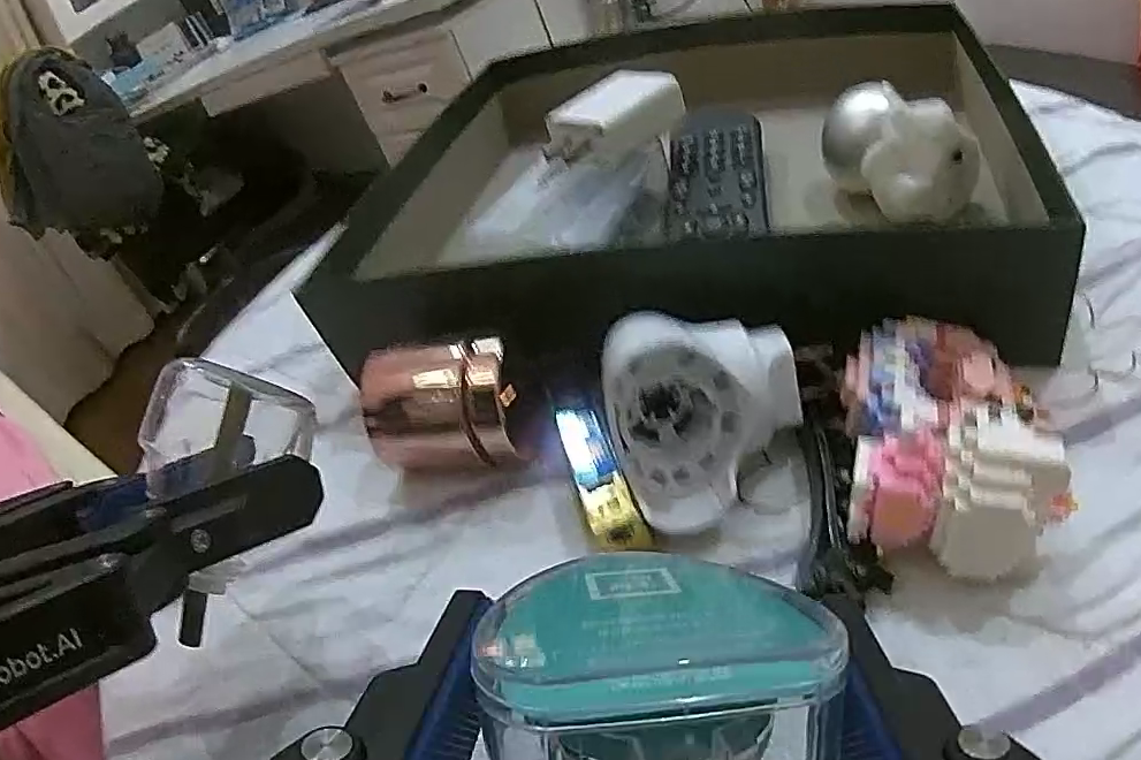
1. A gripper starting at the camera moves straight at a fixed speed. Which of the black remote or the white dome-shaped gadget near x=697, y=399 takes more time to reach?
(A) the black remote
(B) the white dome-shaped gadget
A
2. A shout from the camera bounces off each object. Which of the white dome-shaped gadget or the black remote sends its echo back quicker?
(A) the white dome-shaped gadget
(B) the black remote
A
